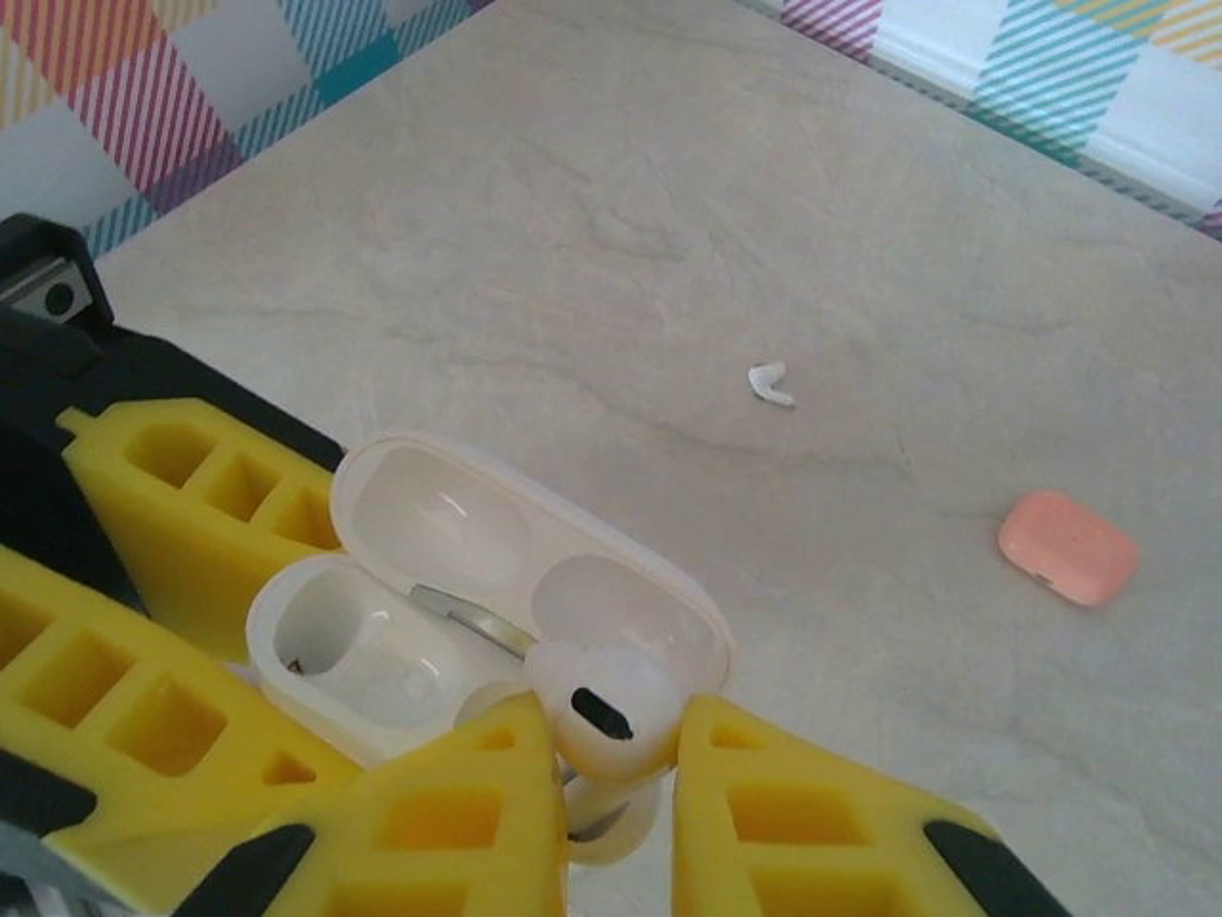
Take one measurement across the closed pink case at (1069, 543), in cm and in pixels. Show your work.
Actual size ≈ 4.6 cm
Edge pixels: (1044, 583), (1091, 511)
Size in the image = √((1091 − 1044)² + (583 − 511)²) = 86 px
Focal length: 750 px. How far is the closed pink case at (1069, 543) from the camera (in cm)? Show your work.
Depth = focal length × actual size ÷ size in the image = 750 × 4.6 ÷ 86 = 40.1 cm
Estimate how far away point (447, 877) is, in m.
0.06
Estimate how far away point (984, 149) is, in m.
0.53
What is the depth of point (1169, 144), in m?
0.47
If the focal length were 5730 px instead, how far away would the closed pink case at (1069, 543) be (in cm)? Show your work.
Depth = focal length × actual size ÷ size in the image = 5730 × 4.6 ÷ 86 = 306.5 cm
